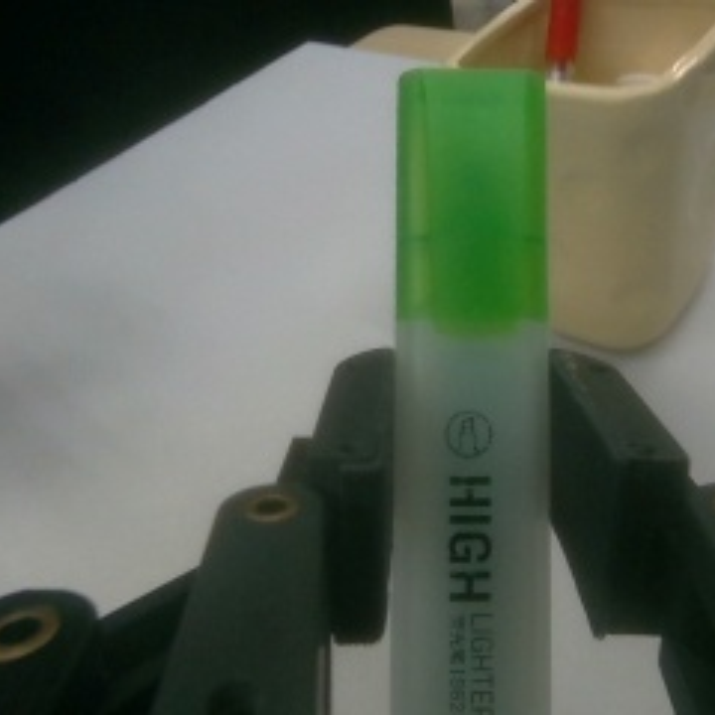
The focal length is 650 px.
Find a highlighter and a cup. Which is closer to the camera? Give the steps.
Highlighter: at (472, 335), depth: about 8.2 cm
Cup: at (644, 111), depth: about 18.2 cm
Comparison: 8.2 < 18.2
Answer: highlighter
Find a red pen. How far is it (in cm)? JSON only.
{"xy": [564, 52], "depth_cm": 24.3}
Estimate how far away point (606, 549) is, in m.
0.072
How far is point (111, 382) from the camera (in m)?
0.317
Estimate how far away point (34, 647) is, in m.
0.055
